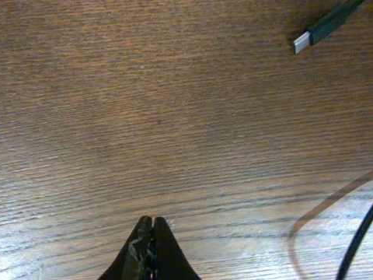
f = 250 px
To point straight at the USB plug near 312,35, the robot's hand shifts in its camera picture up.
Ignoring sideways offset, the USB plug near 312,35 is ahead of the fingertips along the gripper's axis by 1.9 inches.
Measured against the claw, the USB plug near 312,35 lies right.
